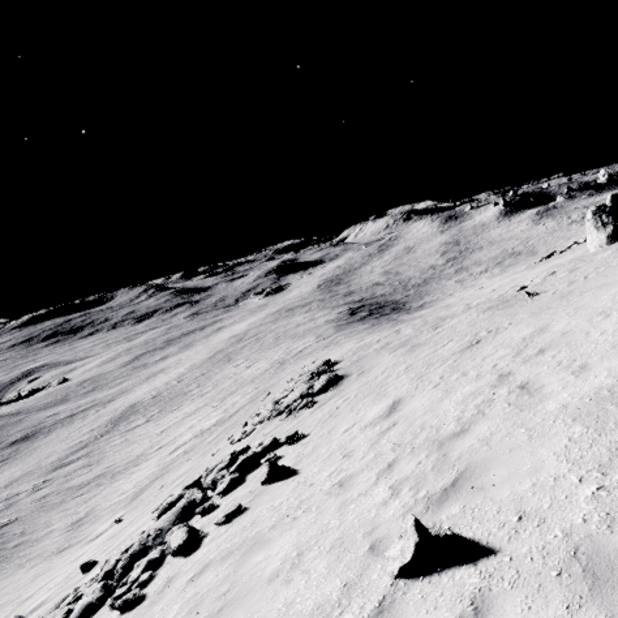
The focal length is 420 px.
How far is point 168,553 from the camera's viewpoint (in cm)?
995

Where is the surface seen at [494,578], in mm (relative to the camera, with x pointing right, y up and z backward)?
(1896, -2758, -4048)

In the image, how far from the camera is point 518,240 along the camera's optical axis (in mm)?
77609

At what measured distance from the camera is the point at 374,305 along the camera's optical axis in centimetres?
5708

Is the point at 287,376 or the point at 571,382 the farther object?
the point at 287,376

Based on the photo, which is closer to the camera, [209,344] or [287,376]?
[287,376]

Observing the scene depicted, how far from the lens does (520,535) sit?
4413 millimetres

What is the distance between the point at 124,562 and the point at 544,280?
2230 cm

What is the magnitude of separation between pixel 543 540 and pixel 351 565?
8.44ft

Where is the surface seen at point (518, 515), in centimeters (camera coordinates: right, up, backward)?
(248, -246, -473)

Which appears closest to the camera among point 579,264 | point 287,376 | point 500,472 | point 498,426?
point 500,472

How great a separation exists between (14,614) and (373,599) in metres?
17.7

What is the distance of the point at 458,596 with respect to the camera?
4071 mm

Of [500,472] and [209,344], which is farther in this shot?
[209,344]

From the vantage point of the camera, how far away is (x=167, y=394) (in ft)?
149

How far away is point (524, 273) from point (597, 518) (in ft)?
117

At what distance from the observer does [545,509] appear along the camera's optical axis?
459cm

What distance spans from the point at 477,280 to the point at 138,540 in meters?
51.6

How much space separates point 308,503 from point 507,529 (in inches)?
182

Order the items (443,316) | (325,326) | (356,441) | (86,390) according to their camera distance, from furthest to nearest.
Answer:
(86,390) > (325,326) > (443,316) > (356,441)

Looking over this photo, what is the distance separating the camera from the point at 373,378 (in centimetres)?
1631

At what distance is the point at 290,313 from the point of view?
7443 centimetres

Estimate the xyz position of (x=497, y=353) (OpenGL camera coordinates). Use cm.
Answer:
(543, -134, -1180)
